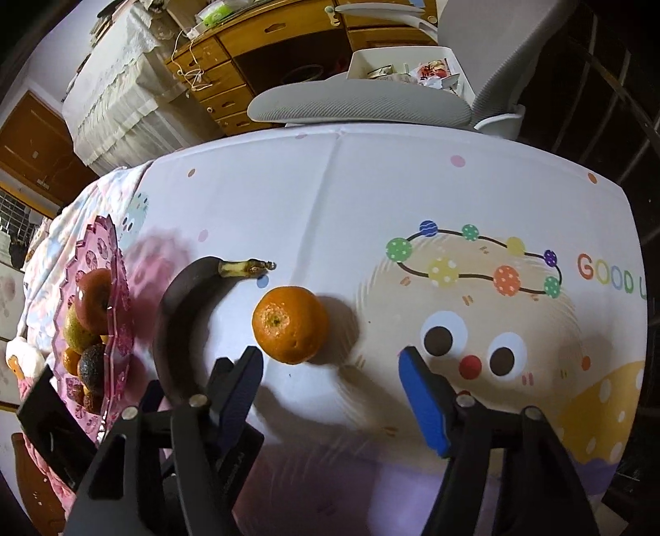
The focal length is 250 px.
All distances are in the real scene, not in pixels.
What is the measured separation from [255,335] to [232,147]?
23.0 cm

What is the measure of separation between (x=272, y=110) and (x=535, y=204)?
0.858 ft

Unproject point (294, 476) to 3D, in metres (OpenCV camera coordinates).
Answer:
(-0.026, 0.134, 0.137)

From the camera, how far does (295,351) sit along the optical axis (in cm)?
13.3

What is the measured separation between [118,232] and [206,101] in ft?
3.569

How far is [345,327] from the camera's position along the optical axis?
0.518ft

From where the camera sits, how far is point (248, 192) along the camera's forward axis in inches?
8.47

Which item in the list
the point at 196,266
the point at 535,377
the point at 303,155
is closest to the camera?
the point at 535,377

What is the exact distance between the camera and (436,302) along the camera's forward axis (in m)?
0.146

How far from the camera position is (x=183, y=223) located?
235mm

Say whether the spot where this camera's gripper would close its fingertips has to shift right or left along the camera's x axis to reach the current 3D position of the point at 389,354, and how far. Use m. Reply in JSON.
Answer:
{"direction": "right", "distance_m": 0.034}

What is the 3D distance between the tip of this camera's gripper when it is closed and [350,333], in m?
0.029

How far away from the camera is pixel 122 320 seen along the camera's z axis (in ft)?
0.523

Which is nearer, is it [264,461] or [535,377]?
[535,377]

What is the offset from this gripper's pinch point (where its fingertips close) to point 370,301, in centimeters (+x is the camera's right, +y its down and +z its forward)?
(2.3, -2.6, 2.9)

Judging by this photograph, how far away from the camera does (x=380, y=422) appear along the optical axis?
13.5cm

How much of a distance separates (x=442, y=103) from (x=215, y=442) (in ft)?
0.946

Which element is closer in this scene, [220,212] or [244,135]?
[220,212]

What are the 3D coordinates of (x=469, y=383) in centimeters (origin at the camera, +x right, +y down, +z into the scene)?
(8.3, 6.0, 12.7)

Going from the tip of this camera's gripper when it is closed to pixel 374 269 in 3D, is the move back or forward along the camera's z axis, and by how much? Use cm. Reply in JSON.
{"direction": "forward", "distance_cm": 3.4}

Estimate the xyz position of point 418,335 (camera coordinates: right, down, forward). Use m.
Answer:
(0.053, 0.031, 0.144)

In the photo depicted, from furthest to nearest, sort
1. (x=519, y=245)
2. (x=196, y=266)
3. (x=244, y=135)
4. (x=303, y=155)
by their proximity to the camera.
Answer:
(x=244, y=135), (x=303, y=155), (x=196, y=266), (x=519, y=245)

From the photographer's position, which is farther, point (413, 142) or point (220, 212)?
point (220, 212)

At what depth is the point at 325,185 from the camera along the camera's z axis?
0.193m

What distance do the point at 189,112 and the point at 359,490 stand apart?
1.583m

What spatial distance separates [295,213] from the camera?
193mm
